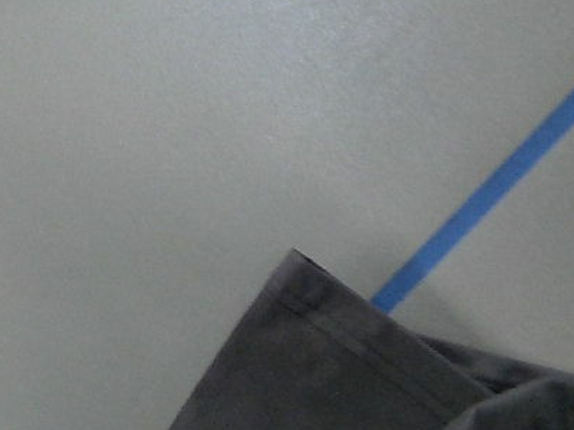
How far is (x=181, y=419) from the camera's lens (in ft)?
0.963

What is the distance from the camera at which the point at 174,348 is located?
302 millimetres

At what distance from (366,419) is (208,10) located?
0.211 meters

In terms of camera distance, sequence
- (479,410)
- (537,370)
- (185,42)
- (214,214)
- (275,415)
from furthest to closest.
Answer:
(185,42) > (214,214) > (275,415) > (537,370) > (479,410)

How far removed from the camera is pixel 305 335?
28.4 cm

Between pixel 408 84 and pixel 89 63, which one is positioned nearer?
pixel 408 84

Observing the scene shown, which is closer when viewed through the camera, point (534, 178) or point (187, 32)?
point (534, 178)

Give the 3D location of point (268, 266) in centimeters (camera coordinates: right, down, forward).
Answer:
(-0.8, 2.3, 29.5)

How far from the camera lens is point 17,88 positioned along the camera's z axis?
358mm

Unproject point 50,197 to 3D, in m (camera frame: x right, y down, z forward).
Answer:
(-0.122, -0.009, 0.338)

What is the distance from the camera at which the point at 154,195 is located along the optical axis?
1.053 ft

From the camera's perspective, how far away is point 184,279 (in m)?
0.307

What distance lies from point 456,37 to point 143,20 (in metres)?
0.158

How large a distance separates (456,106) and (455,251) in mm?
64

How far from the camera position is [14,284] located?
0.333m

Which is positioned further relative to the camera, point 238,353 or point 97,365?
point 97,365

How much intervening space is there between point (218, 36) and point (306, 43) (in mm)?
46

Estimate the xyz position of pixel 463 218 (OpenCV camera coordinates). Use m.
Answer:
(0.074, 0.002, 0.280)

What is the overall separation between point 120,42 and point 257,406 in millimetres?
198

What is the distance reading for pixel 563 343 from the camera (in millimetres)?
260

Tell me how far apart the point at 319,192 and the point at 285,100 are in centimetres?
4.9

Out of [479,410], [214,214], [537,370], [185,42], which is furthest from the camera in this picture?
[185,42]

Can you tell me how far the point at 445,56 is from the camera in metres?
0.297
